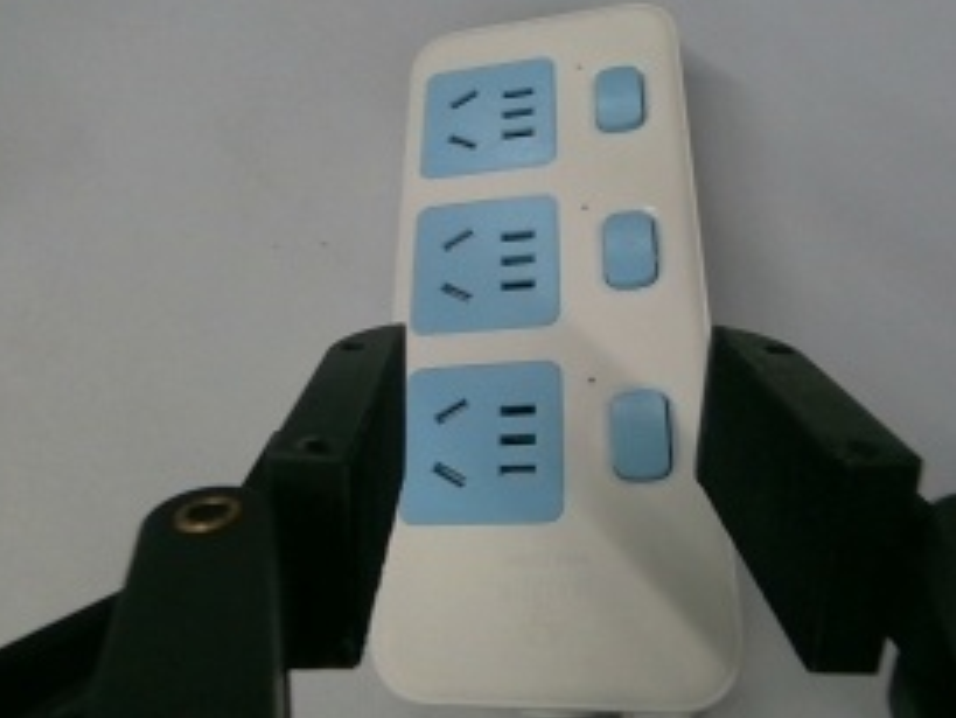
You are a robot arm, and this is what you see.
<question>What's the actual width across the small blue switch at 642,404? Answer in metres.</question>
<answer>Probably around 0.011m.</answer>
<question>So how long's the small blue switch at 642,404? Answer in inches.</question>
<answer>0.7in end to end.</answer>
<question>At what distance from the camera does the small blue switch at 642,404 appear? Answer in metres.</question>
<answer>It's 0.152m away.</answer>
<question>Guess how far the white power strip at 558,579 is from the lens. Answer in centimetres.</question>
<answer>Approximately 14.4cm.</answer>
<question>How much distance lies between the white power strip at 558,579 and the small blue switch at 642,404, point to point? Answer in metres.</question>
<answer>My estimate is 0.038m.</answer>
